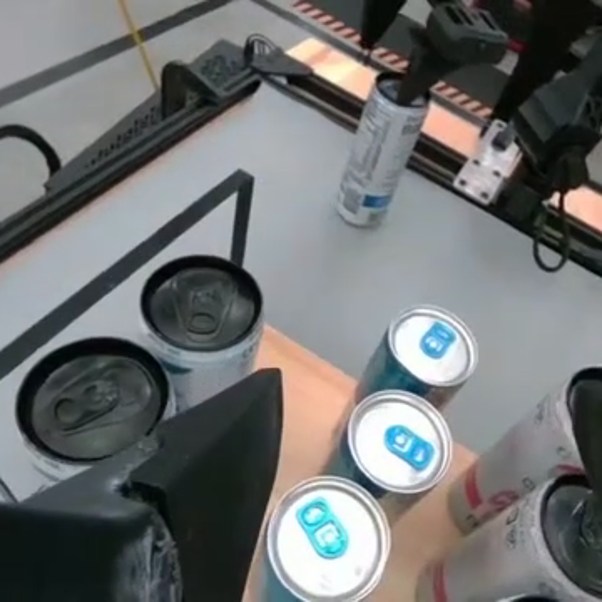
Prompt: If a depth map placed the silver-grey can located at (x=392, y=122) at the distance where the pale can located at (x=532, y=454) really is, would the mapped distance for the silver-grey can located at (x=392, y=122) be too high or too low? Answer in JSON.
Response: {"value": "too low"}

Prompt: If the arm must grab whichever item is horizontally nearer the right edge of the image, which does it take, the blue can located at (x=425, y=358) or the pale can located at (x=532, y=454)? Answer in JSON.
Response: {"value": "the pale can"}

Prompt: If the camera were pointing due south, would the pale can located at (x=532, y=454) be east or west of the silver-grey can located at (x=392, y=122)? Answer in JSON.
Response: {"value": "west"}

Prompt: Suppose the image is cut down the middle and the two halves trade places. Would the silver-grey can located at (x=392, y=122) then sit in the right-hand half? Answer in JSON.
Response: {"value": "no"}

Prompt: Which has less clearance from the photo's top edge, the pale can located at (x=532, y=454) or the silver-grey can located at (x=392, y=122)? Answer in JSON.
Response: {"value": "the silver-grey can"}

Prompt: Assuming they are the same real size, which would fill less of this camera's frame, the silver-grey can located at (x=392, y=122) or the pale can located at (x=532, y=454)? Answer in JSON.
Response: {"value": "the silver-grey can"}

